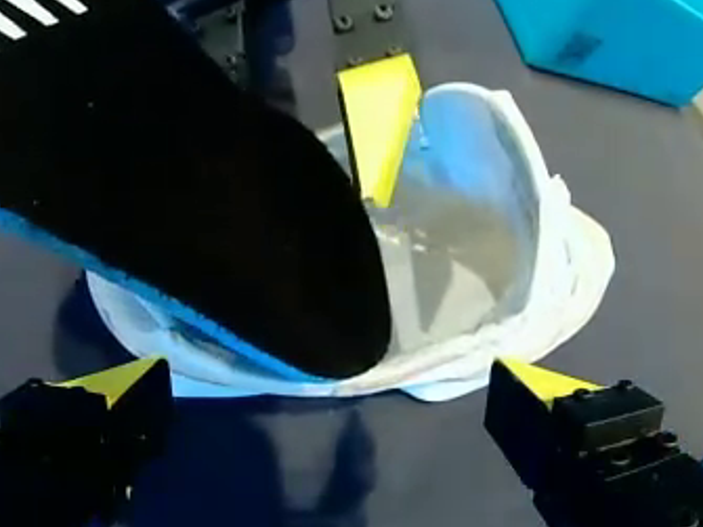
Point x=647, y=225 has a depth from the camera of 14 in.
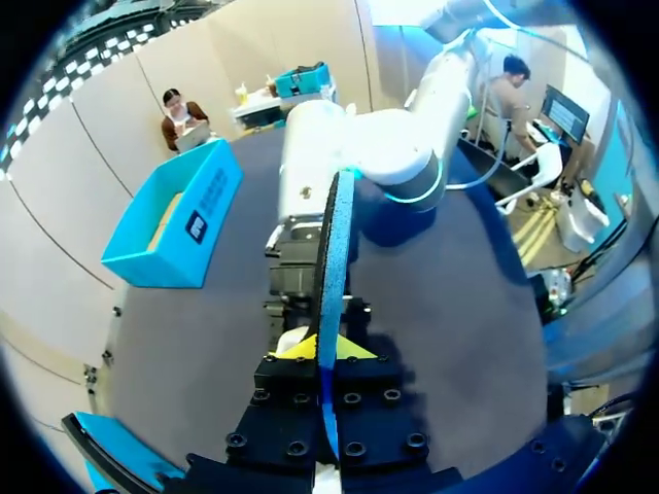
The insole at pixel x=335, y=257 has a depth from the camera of 4 in.
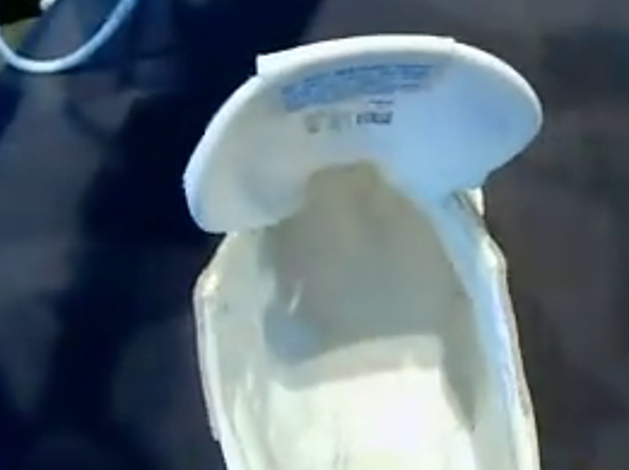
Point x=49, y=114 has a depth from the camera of 14 in.
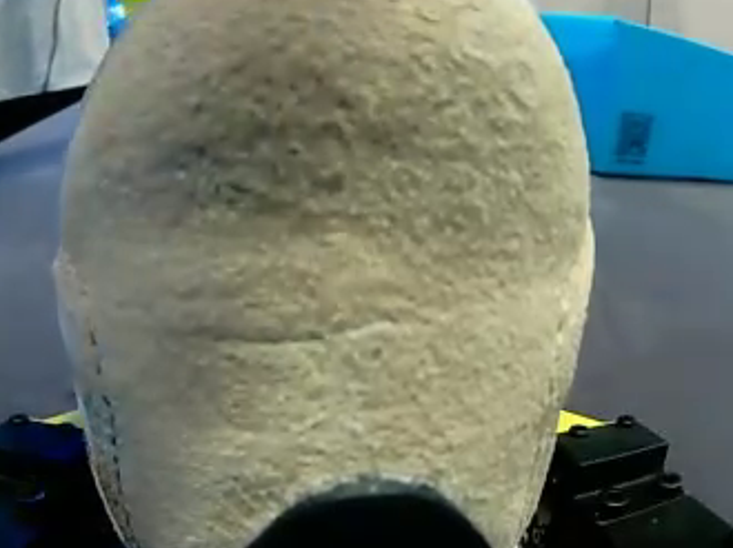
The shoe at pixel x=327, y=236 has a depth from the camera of 2 in.
